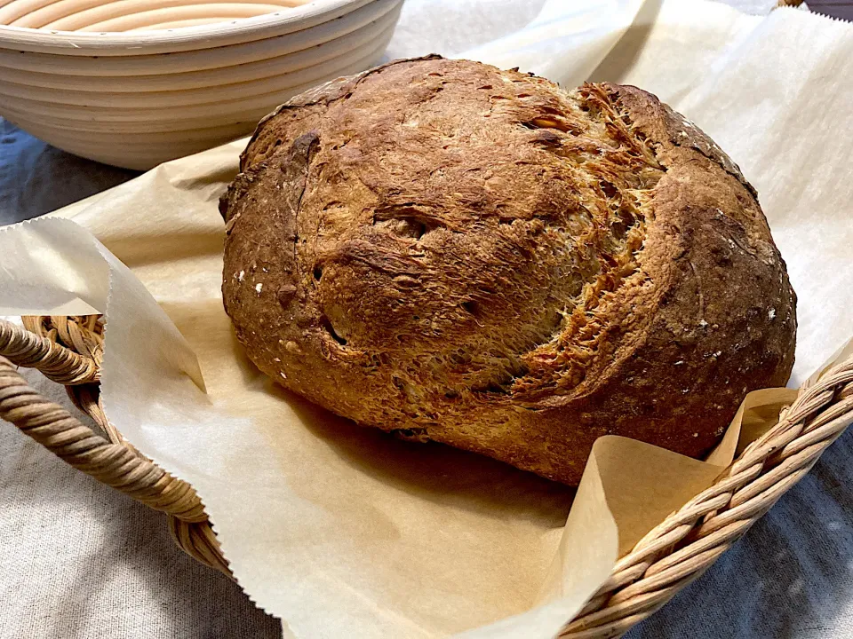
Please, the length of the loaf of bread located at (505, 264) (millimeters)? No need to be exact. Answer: 235mm
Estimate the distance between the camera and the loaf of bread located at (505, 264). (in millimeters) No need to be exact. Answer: 399mm
